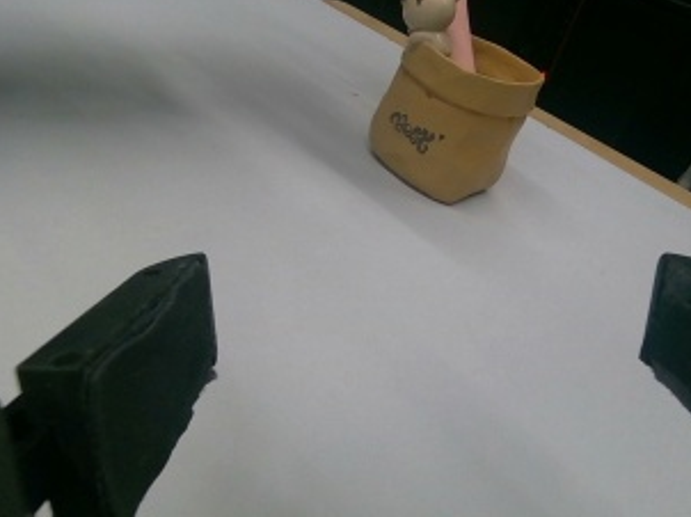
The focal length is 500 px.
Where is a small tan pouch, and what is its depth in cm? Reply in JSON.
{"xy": [451, 113], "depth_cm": 26.0}
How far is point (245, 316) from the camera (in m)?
0.19
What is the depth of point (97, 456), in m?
0.06
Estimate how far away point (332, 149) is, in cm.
30.9
